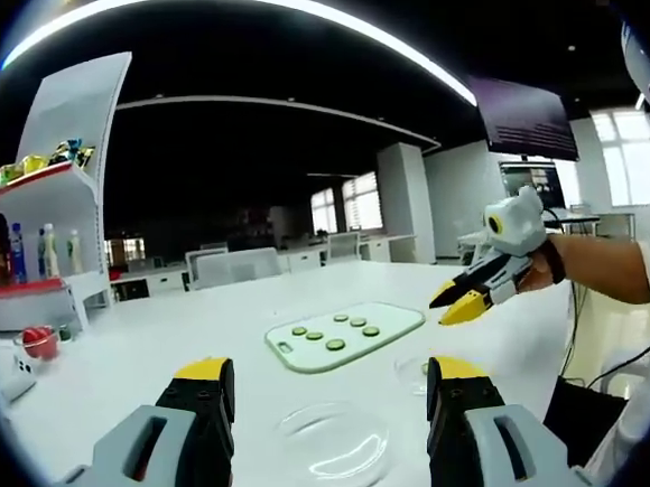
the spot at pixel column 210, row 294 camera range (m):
0.876
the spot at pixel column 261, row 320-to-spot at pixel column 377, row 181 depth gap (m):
4.350
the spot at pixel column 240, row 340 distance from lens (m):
0.423
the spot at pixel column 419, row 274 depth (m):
0.819
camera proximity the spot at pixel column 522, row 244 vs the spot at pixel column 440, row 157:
spot at pixel column 522, row 244
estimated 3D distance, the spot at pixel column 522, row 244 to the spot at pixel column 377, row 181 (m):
4.947
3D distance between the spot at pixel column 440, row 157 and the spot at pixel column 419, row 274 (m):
4.856
